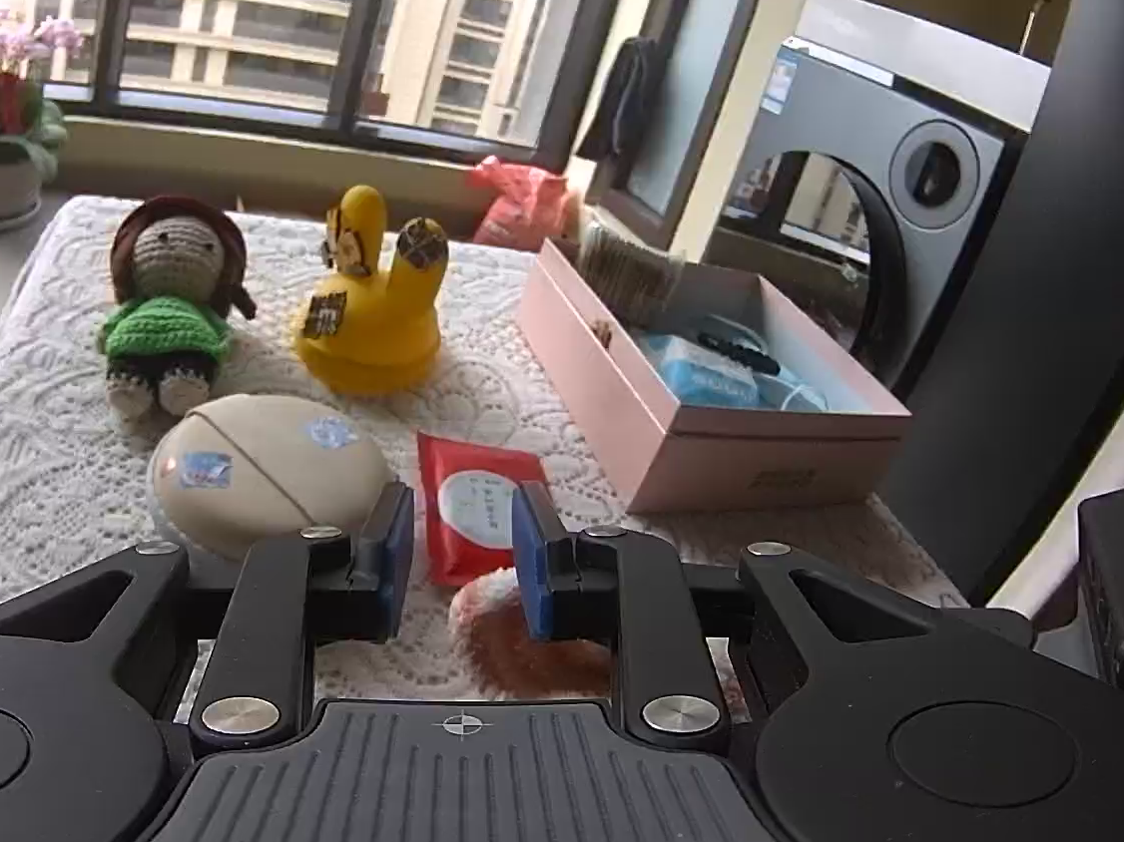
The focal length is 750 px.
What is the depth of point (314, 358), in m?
0.410
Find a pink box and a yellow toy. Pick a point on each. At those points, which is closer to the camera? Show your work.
Pink box: pixel (670, 454), depth: about 35.5 cm
Yellow toy: pixel (365, 332), depth: about 40.8 cm
Depths: 35.5 < 40.8
Answer: pink box
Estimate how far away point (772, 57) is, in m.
1.484
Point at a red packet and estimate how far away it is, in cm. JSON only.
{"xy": [470, 481], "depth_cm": 35.6}
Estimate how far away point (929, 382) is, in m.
1.061
